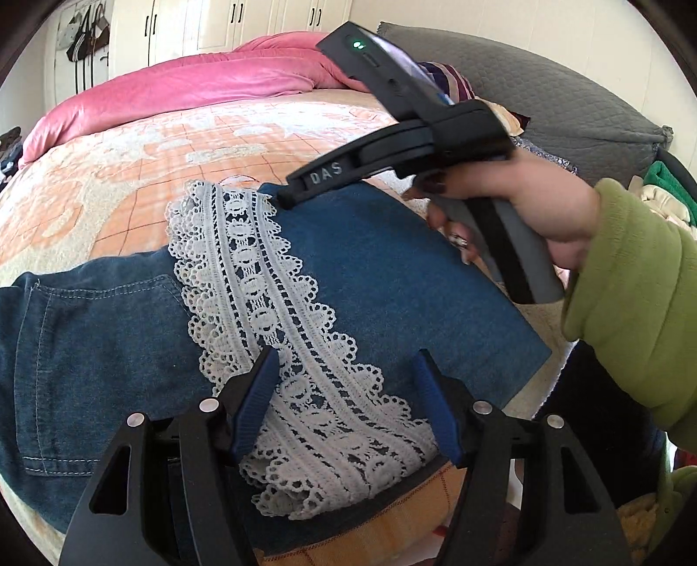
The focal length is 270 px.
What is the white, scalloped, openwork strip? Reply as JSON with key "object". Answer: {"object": "lace trim"}
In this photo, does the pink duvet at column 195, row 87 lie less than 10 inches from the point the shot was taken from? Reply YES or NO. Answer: NO
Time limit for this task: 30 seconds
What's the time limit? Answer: 30 seconds
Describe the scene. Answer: A blue denim item with a wide white lace band lies on a bed with peach patterned bedding and a bunched pink cover. A hand in a green sleeve holds a black and grey device marked DAS above it. White cupboards and a grey quilted headboard are in the background.
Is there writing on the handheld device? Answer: Yes, it says DAS.
